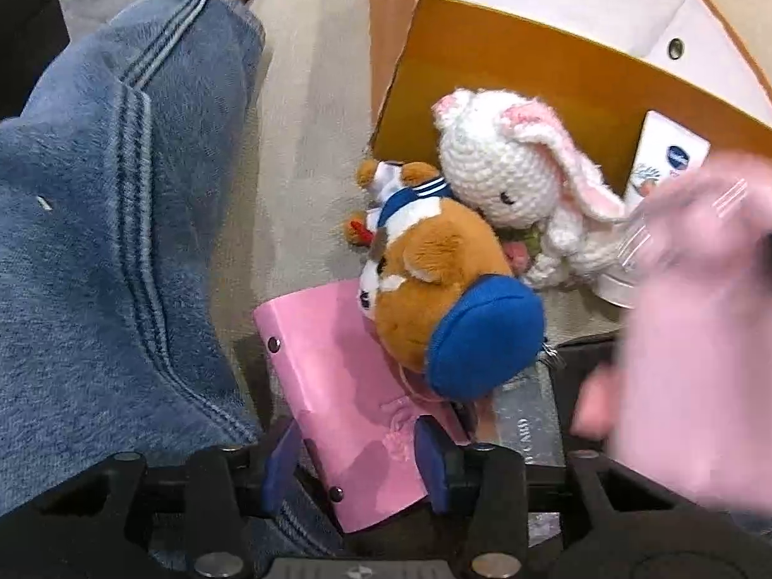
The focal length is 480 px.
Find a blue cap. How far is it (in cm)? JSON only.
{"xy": [487, 338], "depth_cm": 14.9}
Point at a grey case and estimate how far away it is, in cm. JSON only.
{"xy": [527, 418], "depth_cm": 18.2}
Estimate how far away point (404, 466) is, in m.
0.186
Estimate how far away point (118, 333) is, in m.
0.124
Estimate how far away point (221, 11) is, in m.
0.219
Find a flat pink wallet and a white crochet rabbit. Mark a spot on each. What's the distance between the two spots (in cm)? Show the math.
Flat pink wallet: pixel (350, 399), depth ≈ 19.0 cm
White crochet rabbit: pixel (508, 172), depth ≈ 17.3 cm
Offset in the image plane ≈ 10.8 cm
Depth offset = 19.0 - 17.3 = 1.7 cm
Distance = √(offset in the image plane² + depth offset²) = √(10.8² + 1.7²) = 10.9 cm
